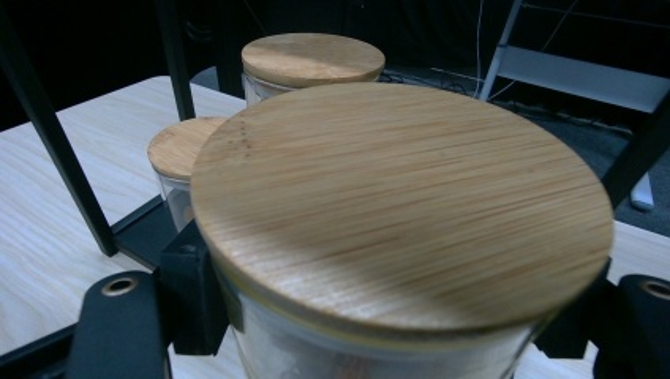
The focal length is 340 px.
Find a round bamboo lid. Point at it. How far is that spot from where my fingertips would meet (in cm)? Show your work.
Where the fingertips would meet: pixel (361, 215), depth ≈ 11.2 cm
Round bamboo lid: pixel (403, 207), depth ≈ 6.3 cm
Ahead = object depth - fingertip depth = 6.3 - 11.2 = -4.9 cm
Right of the fingertips ≈ 0.4 cm
Down from the fingertips ≈ -0.5 cm
Straight-line distance = √(ahead² + right² + down²) = √((-4.9)² + 0.4² + (-0.5)²) = 4.9 cm
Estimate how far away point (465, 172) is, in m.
0.072
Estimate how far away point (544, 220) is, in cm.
6.3
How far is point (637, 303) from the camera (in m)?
0.064
